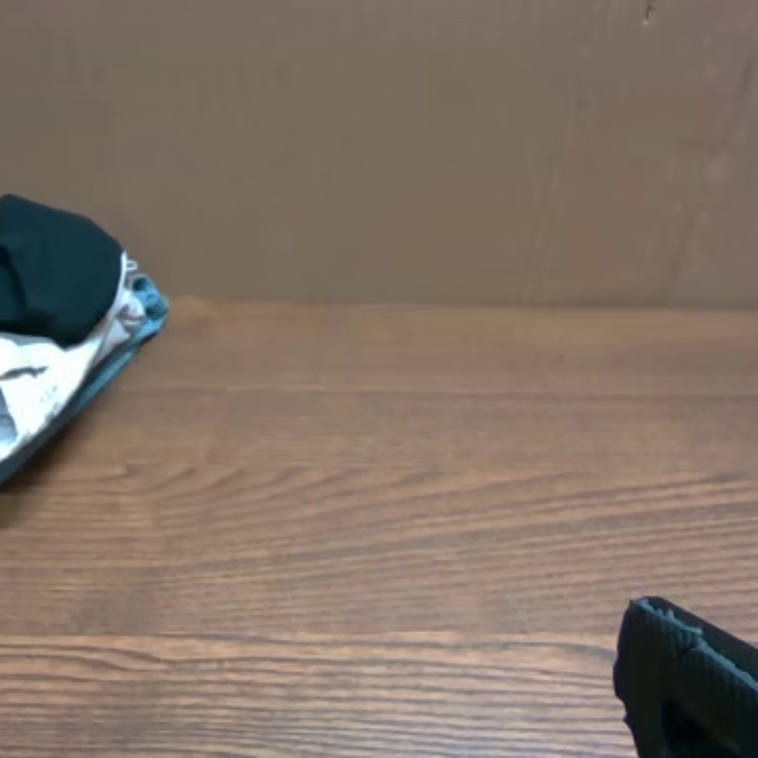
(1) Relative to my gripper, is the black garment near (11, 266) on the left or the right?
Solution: Left
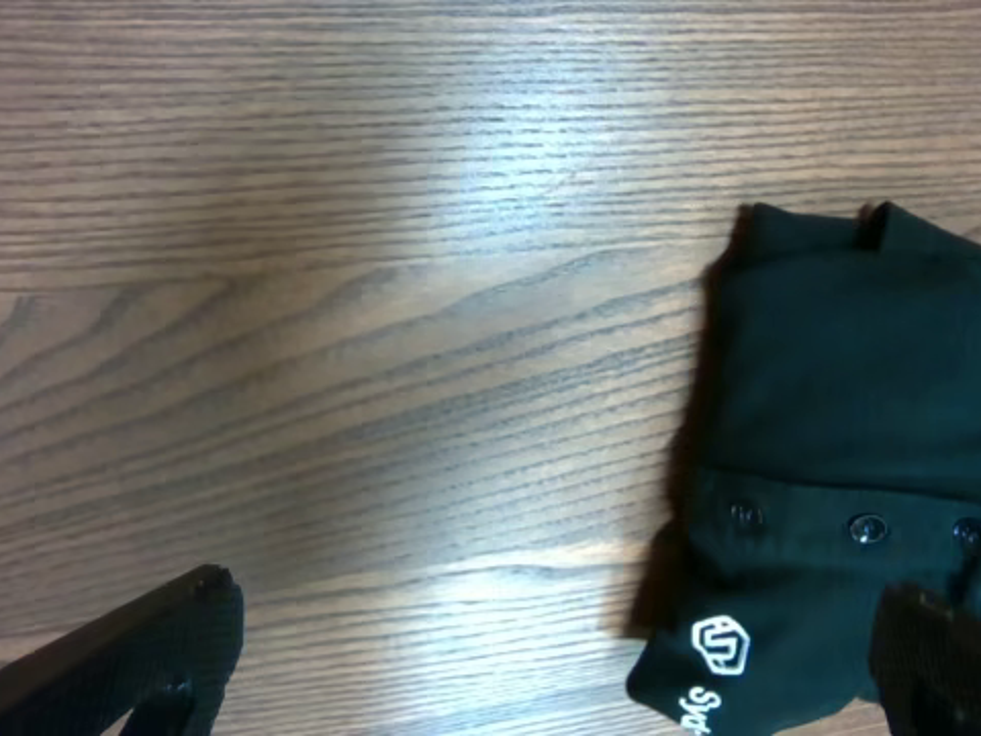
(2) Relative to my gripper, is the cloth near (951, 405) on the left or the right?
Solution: Right
